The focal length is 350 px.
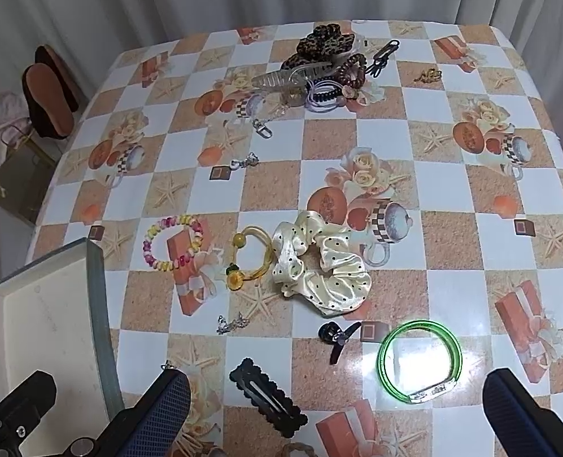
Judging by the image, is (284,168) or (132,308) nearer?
(132,308)

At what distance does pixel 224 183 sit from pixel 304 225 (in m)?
0.130

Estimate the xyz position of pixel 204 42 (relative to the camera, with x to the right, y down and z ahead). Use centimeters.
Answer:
(-15.1, -34.3, 56.3)

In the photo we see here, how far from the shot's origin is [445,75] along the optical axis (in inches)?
17.17

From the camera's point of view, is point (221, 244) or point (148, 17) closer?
point (221, 244)

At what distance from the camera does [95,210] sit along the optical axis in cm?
42.2

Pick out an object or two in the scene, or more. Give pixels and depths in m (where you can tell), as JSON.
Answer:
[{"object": "sunflower charm", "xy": [246, 259], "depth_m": 0.354}, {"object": "translucent green bangle", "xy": [418, 360]}, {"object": "cream polka-dot satin scrunchie", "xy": [322, 267], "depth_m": 0.313}]

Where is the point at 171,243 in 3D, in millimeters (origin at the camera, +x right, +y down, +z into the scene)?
(-124, 14, 378)

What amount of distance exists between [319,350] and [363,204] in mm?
157

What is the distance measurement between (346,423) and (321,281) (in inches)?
5.16

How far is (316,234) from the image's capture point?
1.021ft

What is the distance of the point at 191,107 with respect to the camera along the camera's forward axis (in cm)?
47.7

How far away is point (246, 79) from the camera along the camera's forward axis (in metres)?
0.486

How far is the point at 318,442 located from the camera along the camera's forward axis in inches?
10.38

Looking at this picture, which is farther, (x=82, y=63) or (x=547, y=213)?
(x=82, y=63)

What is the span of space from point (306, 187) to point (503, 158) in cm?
24.6

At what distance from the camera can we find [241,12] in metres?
0.738

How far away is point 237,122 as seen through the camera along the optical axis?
0.445m
